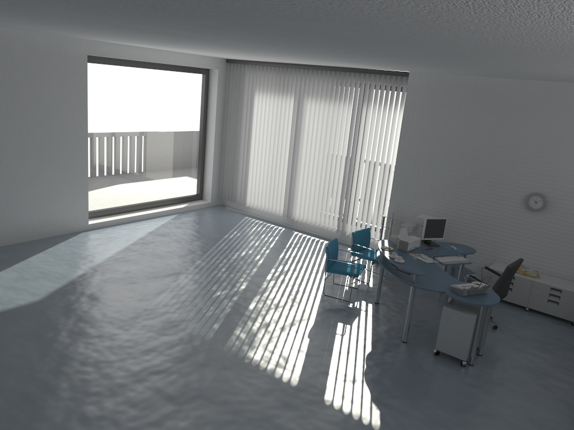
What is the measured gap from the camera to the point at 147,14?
3453 millimetres

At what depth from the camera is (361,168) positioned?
9039mm

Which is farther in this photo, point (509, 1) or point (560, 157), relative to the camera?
point (560, 157)

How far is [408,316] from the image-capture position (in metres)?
5.80

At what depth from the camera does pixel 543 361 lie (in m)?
5.76

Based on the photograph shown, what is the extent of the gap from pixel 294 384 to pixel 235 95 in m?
7.19

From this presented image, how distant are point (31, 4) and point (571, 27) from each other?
344 centimetres

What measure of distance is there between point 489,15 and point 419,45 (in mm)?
1599

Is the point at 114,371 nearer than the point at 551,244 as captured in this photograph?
Yes

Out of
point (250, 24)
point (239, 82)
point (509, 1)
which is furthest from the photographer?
point (239, 82)

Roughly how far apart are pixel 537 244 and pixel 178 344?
5.35 m

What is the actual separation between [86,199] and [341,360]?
552 centimetres

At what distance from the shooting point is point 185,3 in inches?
108

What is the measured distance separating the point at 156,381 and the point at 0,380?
1371 mm

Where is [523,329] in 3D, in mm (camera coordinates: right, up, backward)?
(3112, -1510, -6548)

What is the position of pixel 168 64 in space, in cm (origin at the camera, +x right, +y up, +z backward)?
(-226, 287, -946)

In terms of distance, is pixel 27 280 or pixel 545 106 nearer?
pixel 27 280

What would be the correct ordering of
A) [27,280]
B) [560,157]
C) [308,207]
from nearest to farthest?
[27,280], [560,157], [308,207]

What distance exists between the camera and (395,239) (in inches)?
327

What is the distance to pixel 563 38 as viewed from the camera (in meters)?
2.66

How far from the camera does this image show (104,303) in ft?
20.1

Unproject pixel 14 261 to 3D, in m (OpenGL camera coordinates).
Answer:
(-3.89, -0.67, -7.11)

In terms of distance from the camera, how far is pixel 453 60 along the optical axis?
491 cm
